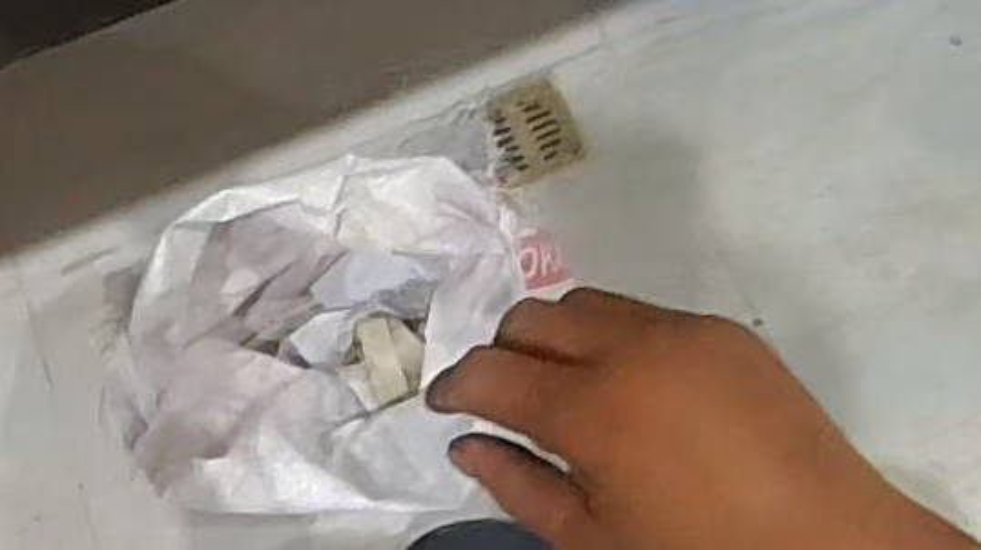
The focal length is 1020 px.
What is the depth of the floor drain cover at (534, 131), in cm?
97.3
